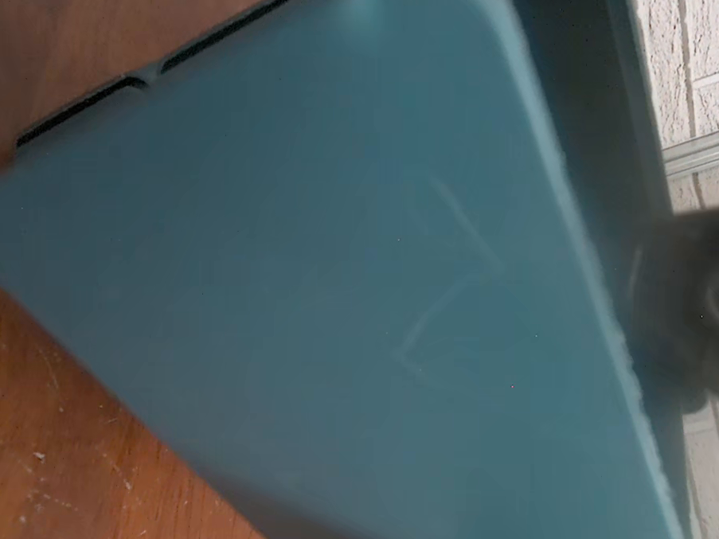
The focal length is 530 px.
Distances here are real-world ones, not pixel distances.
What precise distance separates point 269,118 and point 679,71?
738 mm

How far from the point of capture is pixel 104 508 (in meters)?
0.237

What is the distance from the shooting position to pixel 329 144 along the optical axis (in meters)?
0.055

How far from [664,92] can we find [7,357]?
720 millimetres

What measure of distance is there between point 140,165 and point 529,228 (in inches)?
1.61

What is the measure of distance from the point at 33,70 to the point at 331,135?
257mm

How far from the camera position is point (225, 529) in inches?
10.82

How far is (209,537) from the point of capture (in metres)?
0.267

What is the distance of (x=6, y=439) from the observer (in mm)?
220

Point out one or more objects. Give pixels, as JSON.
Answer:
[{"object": "teal drawer", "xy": [319, 281]}]

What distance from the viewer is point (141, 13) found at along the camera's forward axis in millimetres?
328

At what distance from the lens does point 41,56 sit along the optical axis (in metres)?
0.275

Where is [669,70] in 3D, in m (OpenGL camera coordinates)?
(0.392, 0.239, -0.627)

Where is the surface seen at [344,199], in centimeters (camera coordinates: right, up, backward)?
(-0.1, 0.6, -5.7)

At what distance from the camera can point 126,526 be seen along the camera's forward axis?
241mm
